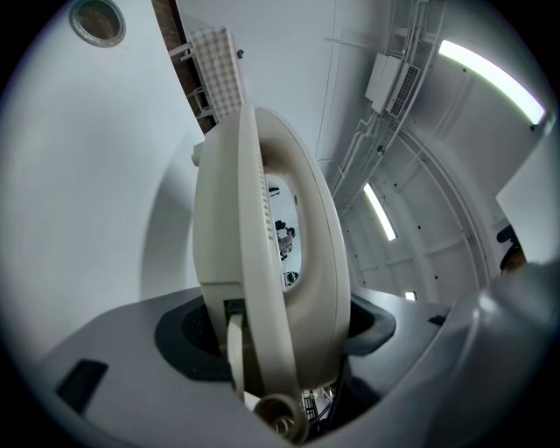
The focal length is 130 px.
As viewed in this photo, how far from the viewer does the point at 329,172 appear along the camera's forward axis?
3.391m

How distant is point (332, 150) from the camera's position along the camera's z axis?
2.710 meters

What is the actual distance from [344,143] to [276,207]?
268.6 centimetres

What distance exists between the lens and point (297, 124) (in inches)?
81.81

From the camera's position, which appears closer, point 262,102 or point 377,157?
point 262,102

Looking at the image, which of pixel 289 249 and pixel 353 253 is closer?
pixel 289 249

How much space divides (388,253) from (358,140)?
268.5 cm

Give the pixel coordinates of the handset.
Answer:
[272,262]

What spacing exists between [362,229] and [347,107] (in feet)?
10.358

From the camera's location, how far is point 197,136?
0.620 feet

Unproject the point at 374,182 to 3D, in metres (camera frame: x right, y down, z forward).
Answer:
(2.254, -0.911, 2.712)

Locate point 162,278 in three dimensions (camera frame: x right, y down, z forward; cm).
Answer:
(-11.4, 5.7, 9.7)

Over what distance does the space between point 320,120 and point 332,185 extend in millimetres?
1719

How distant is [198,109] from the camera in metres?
1.301

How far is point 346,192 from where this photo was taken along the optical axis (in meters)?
3.375

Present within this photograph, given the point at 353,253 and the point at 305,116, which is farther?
the point at 353,253

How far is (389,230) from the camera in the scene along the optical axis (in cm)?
180.3

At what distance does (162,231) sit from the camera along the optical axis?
110 mm
